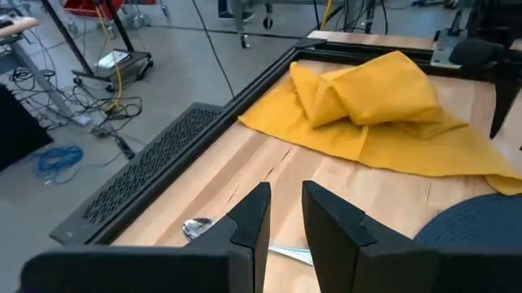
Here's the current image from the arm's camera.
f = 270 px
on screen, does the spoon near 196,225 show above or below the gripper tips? Below
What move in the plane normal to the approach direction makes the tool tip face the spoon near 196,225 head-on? Left by 9.1 centimeters; down by 14.1 centimeters
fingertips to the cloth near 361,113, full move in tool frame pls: Right by 13.8 centimeters; down by 3.0 centimeters; forward by 29.8 centimeters
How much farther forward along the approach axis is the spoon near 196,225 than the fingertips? 17.2 centimeters
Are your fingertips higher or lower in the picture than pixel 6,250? Higher
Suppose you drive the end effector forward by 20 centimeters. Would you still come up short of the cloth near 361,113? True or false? True
